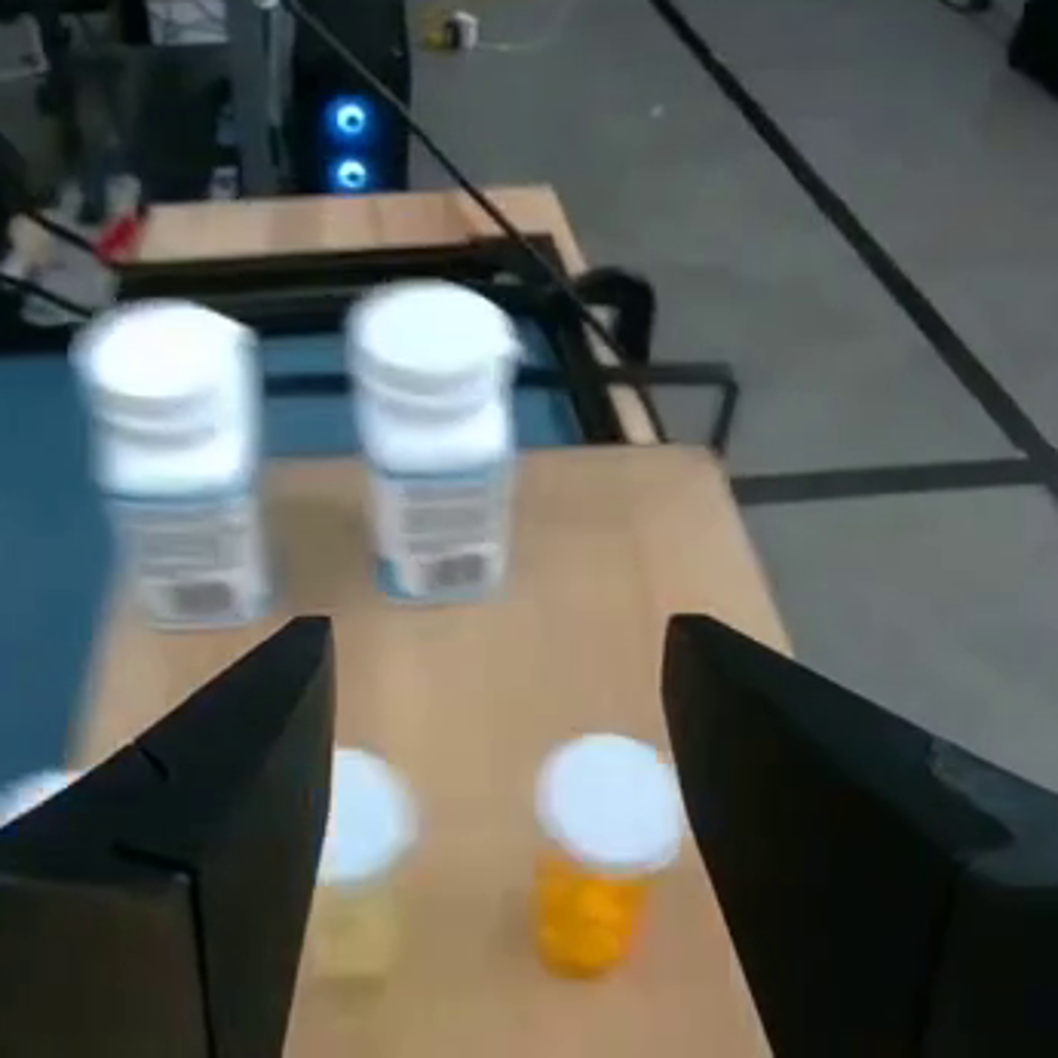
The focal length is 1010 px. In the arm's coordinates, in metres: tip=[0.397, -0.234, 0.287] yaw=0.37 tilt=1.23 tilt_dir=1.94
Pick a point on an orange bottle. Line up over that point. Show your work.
Orange bottle: pixel (608, 795)
Where the gripper would land: below the image
Error right in the image: about 0.025 m
Error up in the image: about 0.039 m
Image right, in the arm's axes = (cos(yaw), sin(yaw)) = (cos(0.37), sin(0.37)) = (0.932, 0.362)
Image up, in the arm's axes = (-sin(yaw), cos(yaw)) = (-0.362, 0.932)
Move = error right * image right + error up * image up = 0.025 * (0.932, 0.362) + 0.039 * (-0.362, 0.932) = (0.009, 0.045) m
New position = tip + move = (0.397, -0.234) + (0.009, 0.045) = (0.406, -0.189) m
Length of the move = sqrt(0.009^2 + 0.045^2) = 0.046 m
Lined up already (within 0.02 m)? 0.046 >= 0.02, so no
